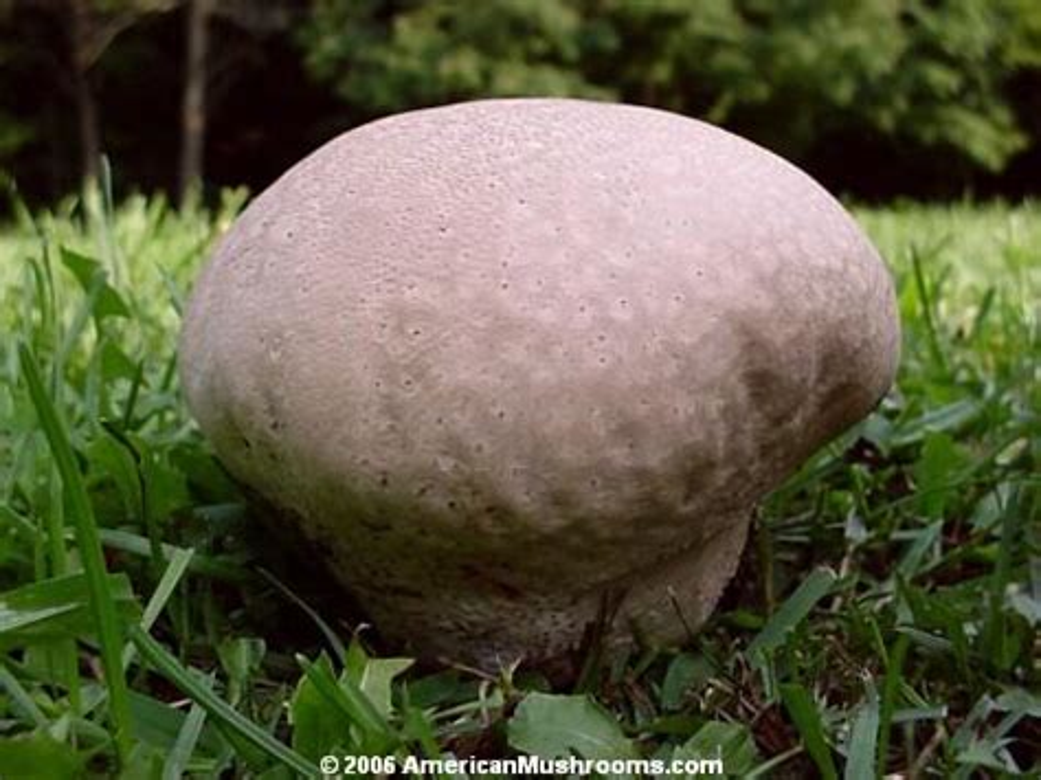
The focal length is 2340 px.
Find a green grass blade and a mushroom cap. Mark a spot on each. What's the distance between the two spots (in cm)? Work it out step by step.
Green grass blade: at (84, 552), depth ≈ 39.5 cm
Mushroom cap: at (536, 363), depth ≈ 42.0 cm
Gap across the image ≈ 8.3 cm
Depth gap = 42.0 - 39.5 = 2.5 cm
Distance = sqrt(gap across the image^2 + depth gap^2) = sqrt(8.3^2 + 2.5^2) = 8.7 cm
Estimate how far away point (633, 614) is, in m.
0.47
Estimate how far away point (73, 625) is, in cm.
42.5
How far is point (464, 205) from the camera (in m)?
0.44
